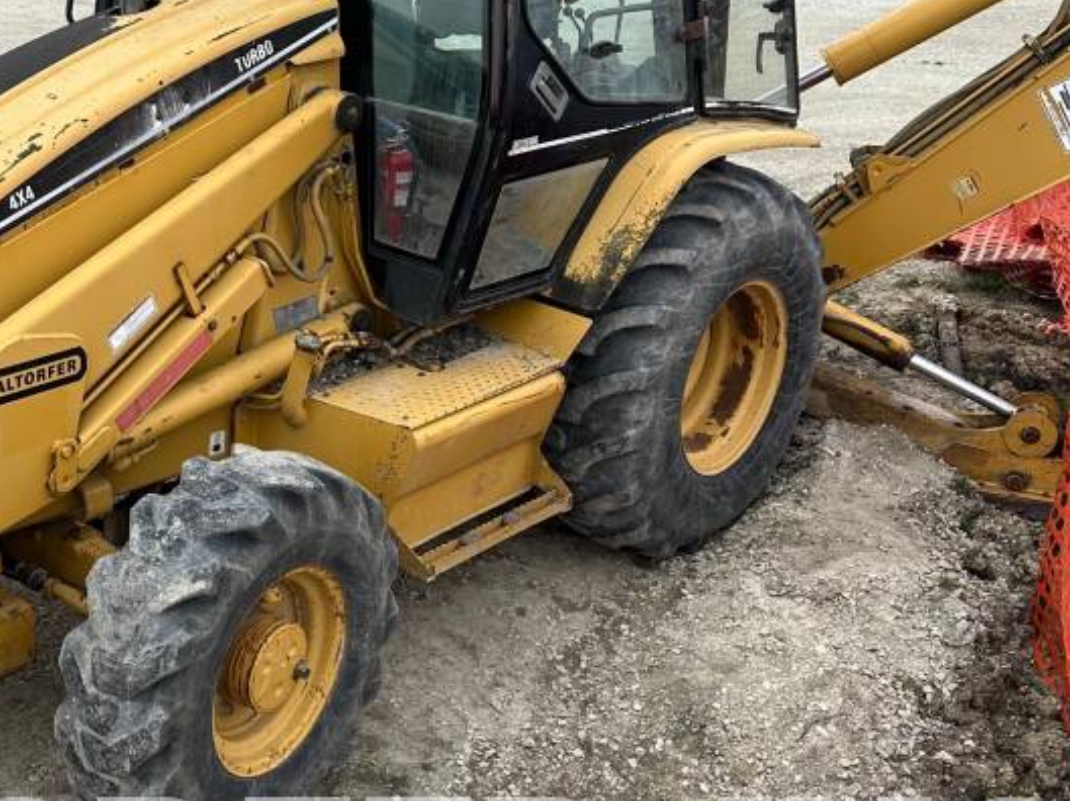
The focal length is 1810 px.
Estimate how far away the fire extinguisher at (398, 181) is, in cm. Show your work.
Opposite edges: (397, 116), (397, 249)
Actual size ~ 32.2 cm
Apparent size = 249 - 116 = 133 px
Distance = focal length * actual size / apparent size = 1810 * 32.2 / 133 = 438.2 cm
